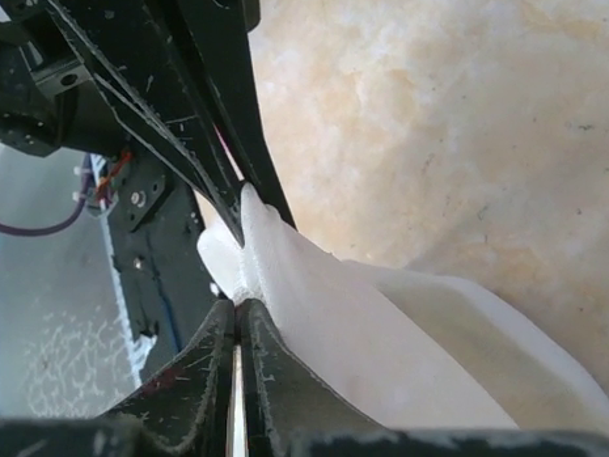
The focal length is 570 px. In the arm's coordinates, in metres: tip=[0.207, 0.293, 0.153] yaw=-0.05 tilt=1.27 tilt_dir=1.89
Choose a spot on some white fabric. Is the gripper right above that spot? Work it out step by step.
White fabric: at (419, 346)
Spot straight below the gripper: (484, 331)
Error right in the picture ≈ 0.025 m (measured parallel to the ground, though from here the point appears left of the landing spot)
Error up in the picture ≈ -0.009 m
Picture right, in the arm's axes = (cos(yaw), sin(yaw)) = (cos(-0.05), sin(-0.05)) = (0.999, -0.050)
Picture up, in the arm's axes = (-sin(yaw), cos(yaw)) = (0.050, 0.999)
Move = error right · picture right + error up · picture up = 0.025 · (0.999, -0.050) + (-0.009) · (0.050, 0.999) = (0.025, -0.010) m
Goal = tip + move = (0.207, 0.293) + (0.025, -0.010) = (0.232, 0.283) m
Length of the move = √(0.025² + (-0.010)²) = 0.027 m
Lined up (within 0.02 m)? 0.027 ≥ 0.02, so no
